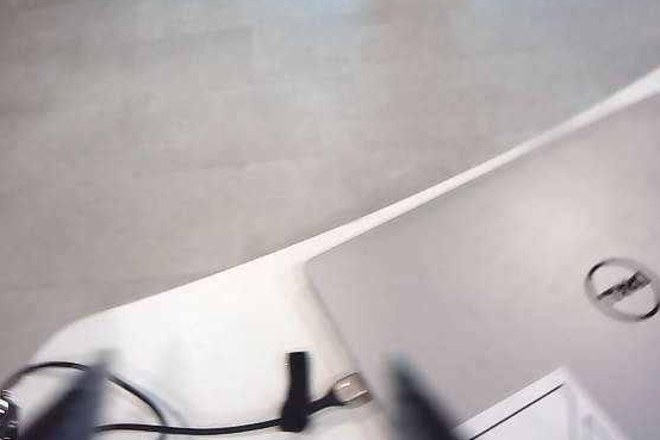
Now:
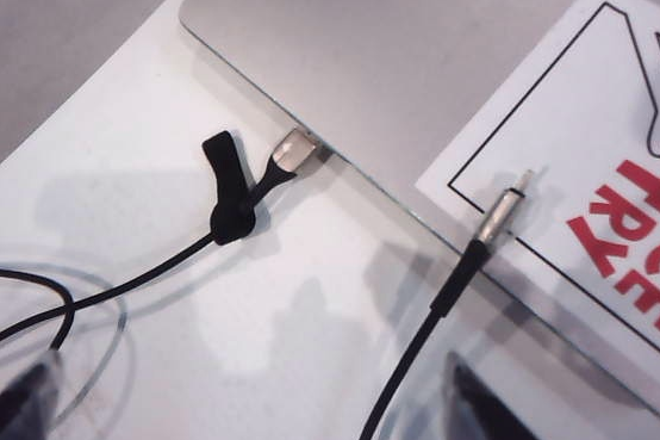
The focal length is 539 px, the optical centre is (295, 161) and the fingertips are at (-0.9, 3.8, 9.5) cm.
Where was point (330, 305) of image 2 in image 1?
out of view
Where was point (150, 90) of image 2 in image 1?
[261, 299]
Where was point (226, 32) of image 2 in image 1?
[332, 292]
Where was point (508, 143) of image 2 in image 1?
out of view
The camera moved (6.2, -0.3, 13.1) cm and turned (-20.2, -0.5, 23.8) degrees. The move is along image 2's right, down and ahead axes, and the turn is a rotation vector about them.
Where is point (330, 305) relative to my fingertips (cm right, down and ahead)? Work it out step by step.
In image 1: out of view, so can't triangulate
Estimated depth: about 19.9 cm
Right of the camera = (x - centre x) * depth / focal length = (330 - 295) * 19.9 / 539 = 1.3 cm
Down from the camera = (y - centre y) * depth / focal length = (305 - 161) * 19.9 / 539 = 5.3 cm
From the fingertips = (right, down, depth) - fingertips = (1.3, 5.3, 19.9) - (-0.9, 3.8, 9.5) = (2.2, 1.5, 10.4) cm
Between the fingers? no
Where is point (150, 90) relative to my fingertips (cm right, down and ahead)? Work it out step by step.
In image 1: (261, 299)
Lens distortion: small
With the camera's turn undone = (261, 299) rotated by (20.2, 0.5, -23.8) degrees = (285, 112)
Parallax in x = 285 - 150 = 135 px
Pixels from centre = 285 - 295 = -10 px
Depth = (focal length * move right - pixels from centre * move ahead) / parallax = (539 * 6.2 - (-10) * 13.1) / 135 = (3341.8 - (-131)) / 135 = 3472.8 / 135 = 25.7 cm
Right of the camera = (x - centre x) * depth / focal length = (150 - 295) * 25.7 / 539 = -6.9 cm
Down from the camera = (y - centre y) * depth / focal length = (90 - 161) * 25.7 / 539 = -3.4 cm
From the fingertips = (right, down, depth) - fingertips = (-6.9, -3.4, 25.7) - (-0.9, 3.8, 9.5) = (-6.0, -7.2, 16.2) cm
Between the fingers? no
